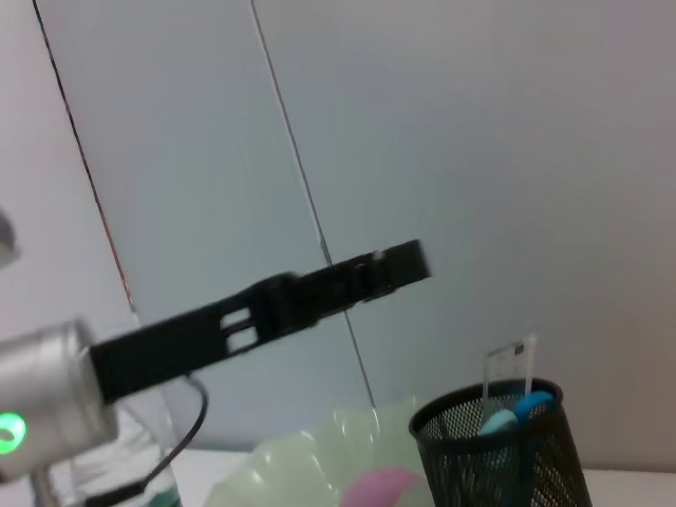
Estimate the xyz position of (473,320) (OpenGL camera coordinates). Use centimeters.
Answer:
(9.9, -5.0, -49.2)

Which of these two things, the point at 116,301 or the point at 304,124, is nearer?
the point at 304,124

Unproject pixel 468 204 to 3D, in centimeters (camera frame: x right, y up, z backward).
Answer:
(9.1, 3.7, -46.9)

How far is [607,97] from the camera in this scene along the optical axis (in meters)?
0.39

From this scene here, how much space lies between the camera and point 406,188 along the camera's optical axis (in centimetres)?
50.2

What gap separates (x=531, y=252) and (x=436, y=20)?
0.17 m

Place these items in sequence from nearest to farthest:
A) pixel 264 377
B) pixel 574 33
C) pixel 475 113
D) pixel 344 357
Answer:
pixel 574 33
pixel 475 113
pixel 344 357
pixel 264 377

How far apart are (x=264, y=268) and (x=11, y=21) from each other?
0.48 m

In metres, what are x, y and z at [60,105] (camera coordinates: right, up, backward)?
(-0.367, 0.194, -0.834)

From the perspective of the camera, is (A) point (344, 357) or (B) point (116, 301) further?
(B) point (116, 301)

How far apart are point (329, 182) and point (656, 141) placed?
0.27 m

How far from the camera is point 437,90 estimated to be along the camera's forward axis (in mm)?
462

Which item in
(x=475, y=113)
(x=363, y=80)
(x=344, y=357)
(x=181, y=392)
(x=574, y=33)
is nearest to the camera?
(x=574, y=33)

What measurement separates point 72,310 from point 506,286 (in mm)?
574

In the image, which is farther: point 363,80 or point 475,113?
point 363,80

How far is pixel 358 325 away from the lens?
57.5 cm

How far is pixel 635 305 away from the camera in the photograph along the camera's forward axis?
1.346 ft

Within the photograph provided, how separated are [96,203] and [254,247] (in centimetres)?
31.2

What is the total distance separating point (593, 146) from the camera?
40.2 cm

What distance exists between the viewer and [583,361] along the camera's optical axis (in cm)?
44.3

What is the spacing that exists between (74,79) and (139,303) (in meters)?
0.29

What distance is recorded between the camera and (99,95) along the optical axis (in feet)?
2.55

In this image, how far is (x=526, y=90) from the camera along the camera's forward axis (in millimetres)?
420
